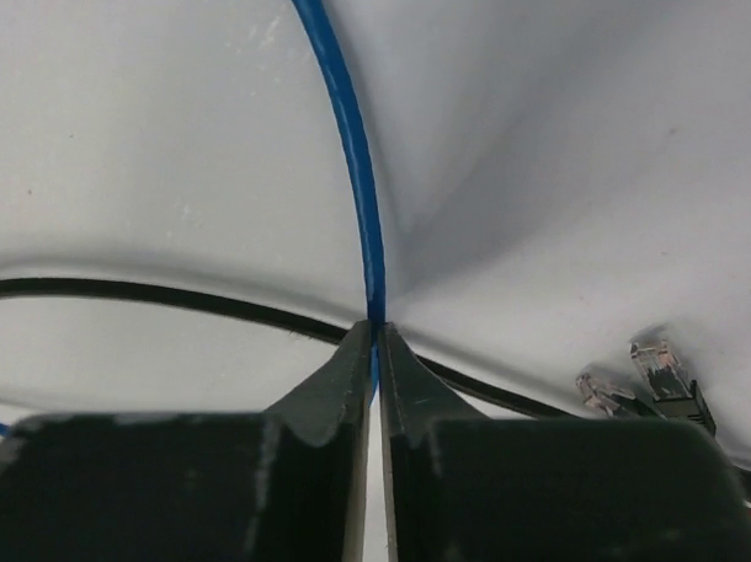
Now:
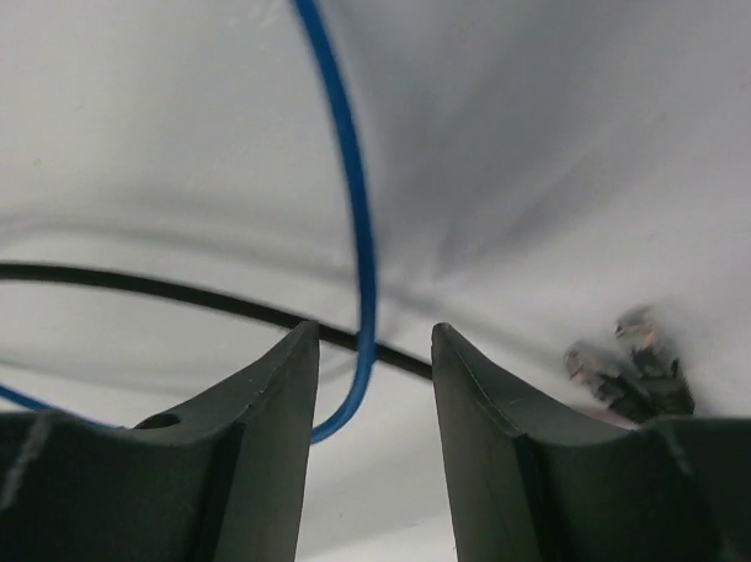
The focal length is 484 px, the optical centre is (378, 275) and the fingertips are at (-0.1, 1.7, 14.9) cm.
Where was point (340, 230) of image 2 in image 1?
[342, 259]
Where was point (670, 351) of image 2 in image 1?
[687, 371]
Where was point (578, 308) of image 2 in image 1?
[590, 329]
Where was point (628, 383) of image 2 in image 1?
[645, 405]
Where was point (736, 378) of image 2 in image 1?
out of view
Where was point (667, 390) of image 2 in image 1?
[686, 413]
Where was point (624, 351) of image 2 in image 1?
[640, 371]
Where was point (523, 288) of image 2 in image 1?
[533, 311]
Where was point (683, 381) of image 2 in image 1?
[703, 403]
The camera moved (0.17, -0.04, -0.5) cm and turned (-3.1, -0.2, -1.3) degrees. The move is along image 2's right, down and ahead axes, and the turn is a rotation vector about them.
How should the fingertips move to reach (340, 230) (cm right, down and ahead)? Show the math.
Same point in image 1: (342, 259)
Lens distortion: small
With the camera's turn undone = (342, 259) rotated by (3.1, 0.2, 1.3) degrees = (344, 232)
Parallax in x = 344 - 340 = 4 px, too small to triangulate
Depth ≈ 15.2 cm
Right of the camera = (x - centre x) * depth / focal length = (340 - 378) * 15.2 / 484 = -1.2 cm
Down from the camera = (y - centre y) * depth / focal length = (230 - 275) * 15.2 / 484 = -1.4 cm
From the fingertips = (right, down, depth) - fingertips = (-1.2, -1.4, 15.2) - (-0.1, 1.7, 14.9) = (-1.1, -3.1, 0.3) cm
Between the fingers? no
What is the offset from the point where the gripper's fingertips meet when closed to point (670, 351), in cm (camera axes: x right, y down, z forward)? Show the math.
Same point in image 1: (687, 371)
Lens distortion: small
With the camera's turn undone = (687, 371) rotated by (3.1, 0.2, 1.3) degrees = (684, 351)
Parallax in x = 684 - 670 = 14 px
Pixels from centre = 684 - 378 = 306 px
Depth = (focal length * move right - pixels from centre * move ahead) / parallax = (484 * 0.17 - 306 * (-0.5)) / 14 = (82.28 - (-153)) / 14 = 235.28 / 14 = 16.8 cm
Right of the camera ≈ 10.3 cm
Down from the camera ≈ 2.7 cm
From the fingertips = (right, down, depth) - fingertips = (10.3, 2.7, 16.8) - (-0.1, 1.7, 14.9) = (10.4, 1.0, 1.9) cm
Between the fingers? no
